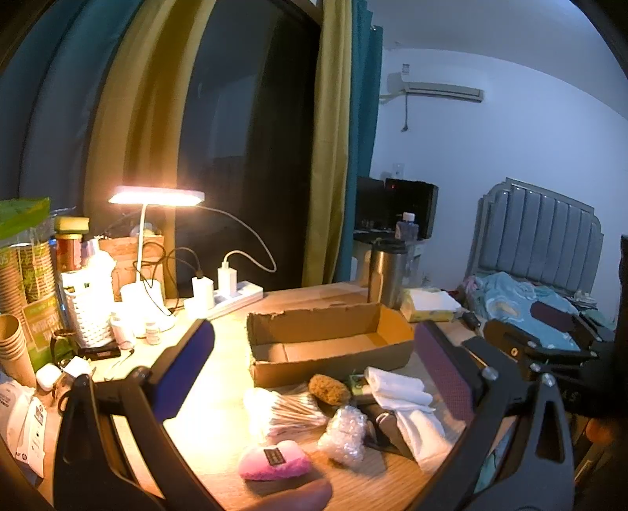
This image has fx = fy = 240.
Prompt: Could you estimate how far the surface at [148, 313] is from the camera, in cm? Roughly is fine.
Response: It's about 35 cm away.

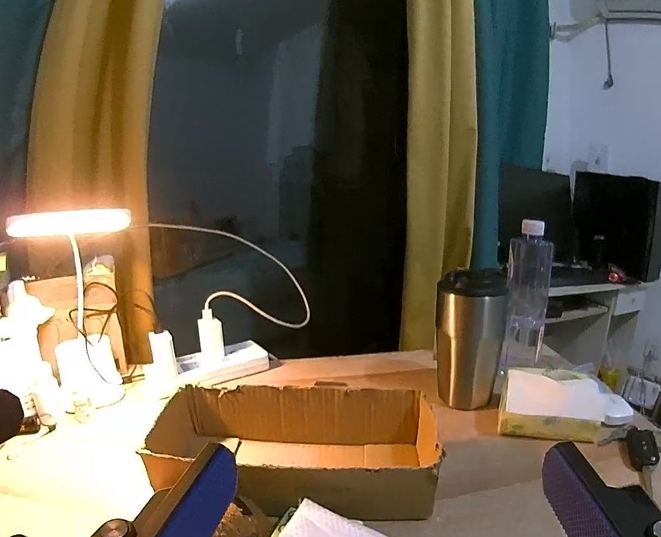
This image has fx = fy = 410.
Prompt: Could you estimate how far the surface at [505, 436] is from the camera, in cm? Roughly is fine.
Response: It's about 40 cm away.

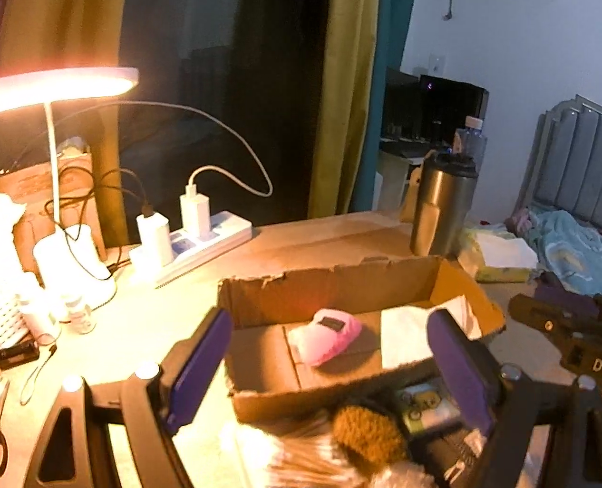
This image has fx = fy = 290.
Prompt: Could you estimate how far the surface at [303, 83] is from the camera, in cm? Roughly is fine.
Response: It's about 92 cm away.

